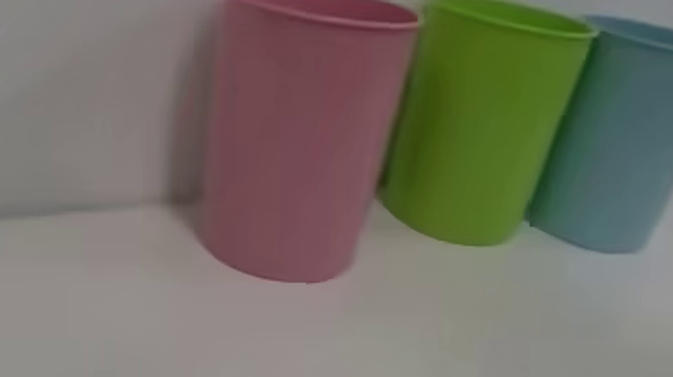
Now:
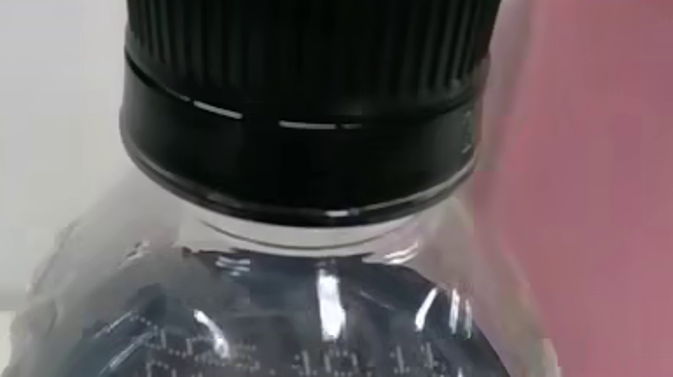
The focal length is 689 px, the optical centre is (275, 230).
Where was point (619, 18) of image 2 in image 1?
[246, 28]
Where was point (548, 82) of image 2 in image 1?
[223, 65]
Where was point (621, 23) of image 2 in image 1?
[248, 31]
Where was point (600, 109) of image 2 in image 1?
[246, 78]
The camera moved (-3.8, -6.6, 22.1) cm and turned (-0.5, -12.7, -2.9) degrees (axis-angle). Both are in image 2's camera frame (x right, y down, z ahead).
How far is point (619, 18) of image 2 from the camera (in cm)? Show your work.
Same point in image 1: (246, 28)
Lens distortion: small
With the camera's turn undone = (246, 28) rotated by (0.5, 12.7, 2.9) degrees = (411, 21)
Parallax in x = 411 - 619 = -208 px
Pixels from centre = 411 - 275 = 136 px
Depth = (focal length · move right - pixels from centre · move ahead) / parallax = (689 · (-3.8) - 136 · 22.1) / (-208) = (-2618.2 - 3005.6) / (-208) = -5623.8 / (-208) = 27.0 cm
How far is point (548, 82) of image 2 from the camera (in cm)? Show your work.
Same point in image 1: (223, 65)
Lens distortion: small
With the camera's turn undone = (223, 65) rotated by (0.5, 12.7, 2.9) degrees = (385, 59)
Parallax in x = 385 - 548 = -163 px
Pixels from centre = 385 - 275 = 110 px
Depth = (focal length · move right - pixels from centre · move ahead) / parallax = (689 · (-3.8) - 110 · 22.1) / (-163) = (-2618.2 - 2431) / (-163) = -5049.2 / (-163) = 31.0 cm
